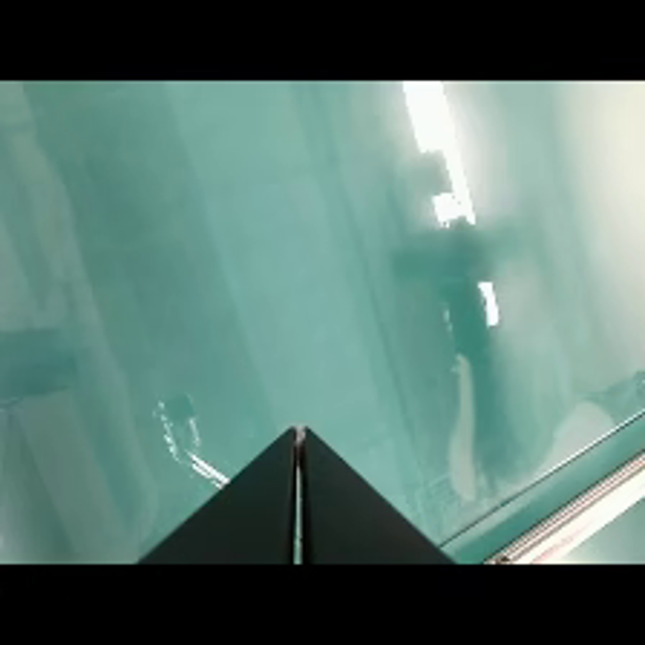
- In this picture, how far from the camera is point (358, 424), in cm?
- Its depth is about 42.5 cm.
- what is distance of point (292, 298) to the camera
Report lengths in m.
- Estimated at 0.399 m.
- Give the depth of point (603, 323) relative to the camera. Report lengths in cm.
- 51.4 cm or so.
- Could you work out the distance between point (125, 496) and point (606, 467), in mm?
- About 364 mm apart.
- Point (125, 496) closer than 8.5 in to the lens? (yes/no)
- No
